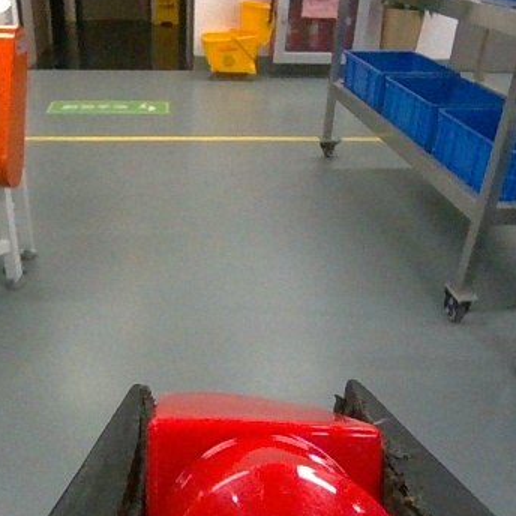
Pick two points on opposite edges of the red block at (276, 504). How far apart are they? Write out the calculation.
Actual size ~ 2.6 cm
Opposite edges: (147, 504), (380, 504)
Apparent size = 380 - 147 = 233 px
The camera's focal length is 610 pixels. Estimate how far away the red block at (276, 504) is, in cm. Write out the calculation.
Depth = focal length * actual size / apparent size = 610 * 2.6 / 233 = 6.8 cm
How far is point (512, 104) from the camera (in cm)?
155.3
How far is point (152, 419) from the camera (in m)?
0.09
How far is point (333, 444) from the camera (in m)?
0.08
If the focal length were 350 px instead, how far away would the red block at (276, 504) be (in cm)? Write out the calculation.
Depth = focal length * actual size / apparent size = 350 * 2.6 / 233 = 3.9 cm
